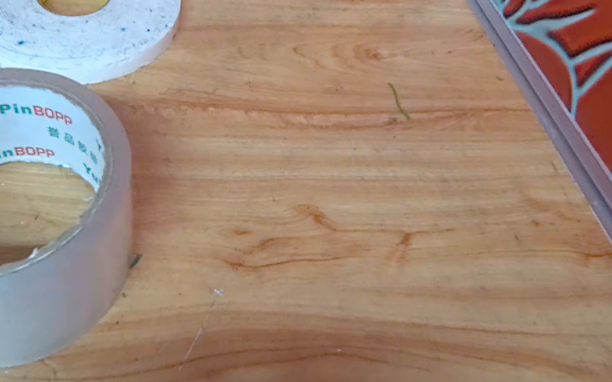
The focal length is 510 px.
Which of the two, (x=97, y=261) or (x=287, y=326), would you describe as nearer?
(x=97, y=261)

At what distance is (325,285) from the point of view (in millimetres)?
217

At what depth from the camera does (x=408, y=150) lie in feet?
0.92

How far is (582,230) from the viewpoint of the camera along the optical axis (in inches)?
10.87

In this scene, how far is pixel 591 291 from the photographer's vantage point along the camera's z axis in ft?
0.83

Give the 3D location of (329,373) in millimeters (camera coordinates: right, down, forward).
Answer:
(7, 64, 195)

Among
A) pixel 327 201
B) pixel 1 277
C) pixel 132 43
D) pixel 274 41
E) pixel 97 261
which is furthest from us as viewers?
pixel 274 41

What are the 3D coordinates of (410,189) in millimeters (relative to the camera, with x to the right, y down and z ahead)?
(49, -1, 263)

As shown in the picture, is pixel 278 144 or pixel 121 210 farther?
pixel 278 144

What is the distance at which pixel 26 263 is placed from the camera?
0.14 m

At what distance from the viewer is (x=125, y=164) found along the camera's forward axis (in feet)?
0.56

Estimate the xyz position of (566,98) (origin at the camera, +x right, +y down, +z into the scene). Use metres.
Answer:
(0.180, -0.062, 0.396)

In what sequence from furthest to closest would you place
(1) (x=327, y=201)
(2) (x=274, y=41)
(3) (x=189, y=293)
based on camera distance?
(2) (x=274, y=41)
(1) (x=327, y=201)
(3) (x=189, y=293)

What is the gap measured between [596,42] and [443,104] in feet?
0.45

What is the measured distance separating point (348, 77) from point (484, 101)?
3.26 inches

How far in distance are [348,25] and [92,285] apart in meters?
0.24

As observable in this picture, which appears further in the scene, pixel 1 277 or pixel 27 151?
pixel 27 151

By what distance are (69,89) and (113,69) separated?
7.3cm

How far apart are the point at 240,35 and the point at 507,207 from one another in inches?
6.80

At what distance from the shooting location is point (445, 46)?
0.35m

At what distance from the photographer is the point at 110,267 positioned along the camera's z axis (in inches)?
6.73

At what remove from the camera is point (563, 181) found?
0.968 ft

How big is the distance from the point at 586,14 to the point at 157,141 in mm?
309
